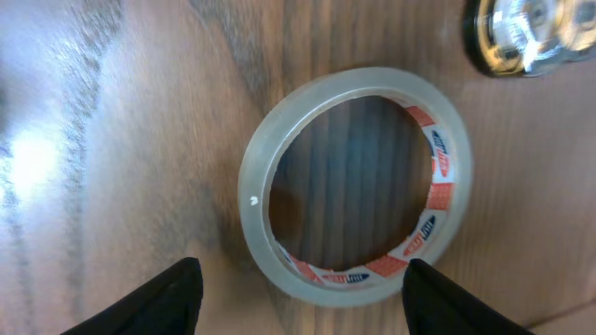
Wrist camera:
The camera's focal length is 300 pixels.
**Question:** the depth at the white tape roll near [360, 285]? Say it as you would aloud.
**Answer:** Twelve centimetres

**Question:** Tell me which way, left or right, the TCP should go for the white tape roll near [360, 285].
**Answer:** Right

